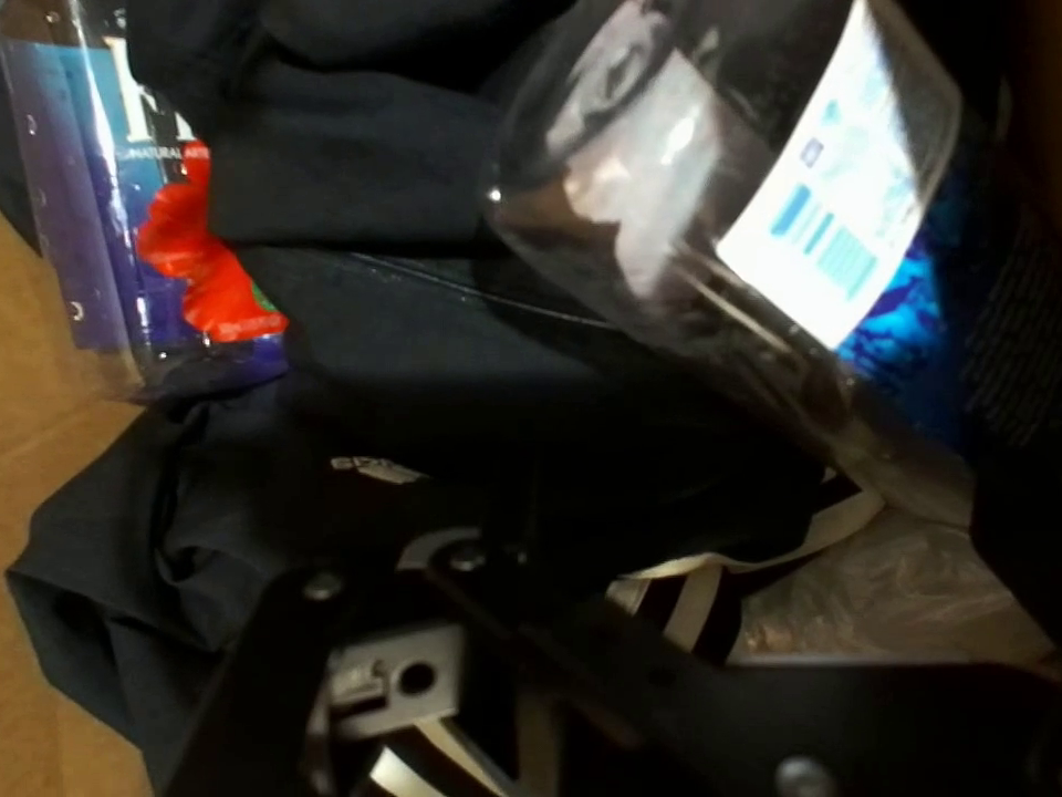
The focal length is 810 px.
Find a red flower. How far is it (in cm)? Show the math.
Pixel: (230, 313)
Opposite edges: (165, 185), (236, 340)
Apparent size = sqrt((236 - 165)^2 + (340 - 185)^2) = 170 px
Physical size: about 5.0 cm
Distance from the camera = focal length * physical size / apparent size = 810 * 5.0 / 170 = 23.8 cm
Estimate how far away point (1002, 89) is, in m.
0.180
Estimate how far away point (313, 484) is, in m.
0.213
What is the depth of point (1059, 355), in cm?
14.7
